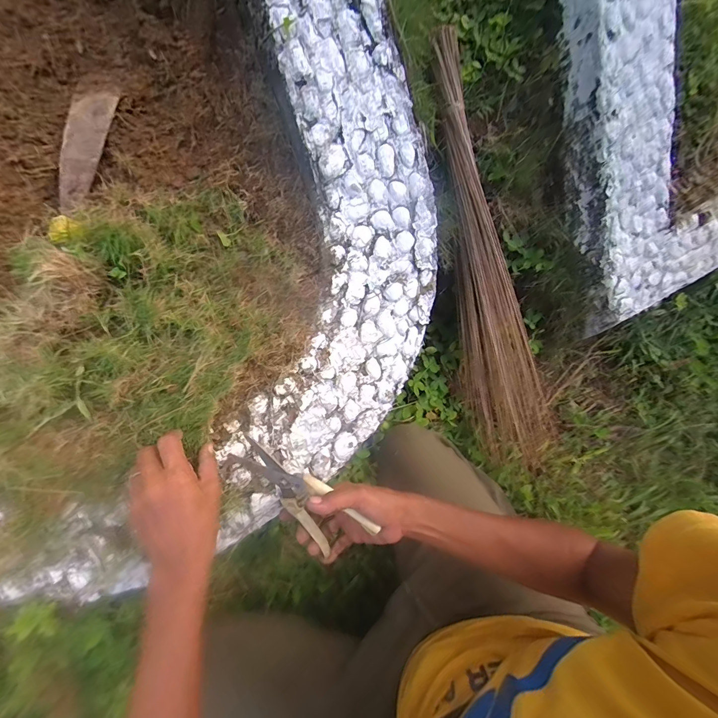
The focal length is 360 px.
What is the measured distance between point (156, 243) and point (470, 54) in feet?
1.815

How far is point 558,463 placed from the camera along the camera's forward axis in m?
0.768

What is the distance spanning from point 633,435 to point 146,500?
0.963 metres

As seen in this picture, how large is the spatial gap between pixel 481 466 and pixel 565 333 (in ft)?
1.054

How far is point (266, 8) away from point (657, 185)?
0.664 meters

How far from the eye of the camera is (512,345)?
62.9cm

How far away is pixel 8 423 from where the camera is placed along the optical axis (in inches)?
13.49

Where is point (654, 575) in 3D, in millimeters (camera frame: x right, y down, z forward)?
(207, 151, 249)

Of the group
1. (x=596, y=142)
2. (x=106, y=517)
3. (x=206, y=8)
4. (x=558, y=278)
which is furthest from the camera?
(x=558, y=278)

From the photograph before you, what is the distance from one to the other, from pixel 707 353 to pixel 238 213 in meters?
1.157

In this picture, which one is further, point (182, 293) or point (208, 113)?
point (208, 113)

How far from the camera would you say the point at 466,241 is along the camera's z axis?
573mm

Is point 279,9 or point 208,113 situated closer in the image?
point 279,9

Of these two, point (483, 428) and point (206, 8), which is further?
point (483, 428)

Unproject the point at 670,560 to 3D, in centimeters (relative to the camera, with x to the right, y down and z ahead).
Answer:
(21.4, 13.9, 24.5)

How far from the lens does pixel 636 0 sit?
0.525 meters

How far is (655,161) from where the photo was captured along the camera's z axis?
0.596 m

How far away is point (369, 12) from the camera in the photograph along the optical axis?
438 mm

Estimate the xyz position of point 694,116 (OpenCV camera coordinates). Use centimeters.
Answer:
(63.0, -45.4, 66.6)

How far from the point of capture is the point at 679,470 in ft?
2.756

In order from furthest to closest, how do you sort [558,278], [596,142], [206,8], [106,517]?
[558,278]
[596,142]
[206,8]
[106,517]

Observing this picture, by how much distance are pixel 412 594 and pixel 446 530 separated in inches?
7.04

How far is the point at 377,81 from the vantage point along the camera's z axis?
1.484 feet
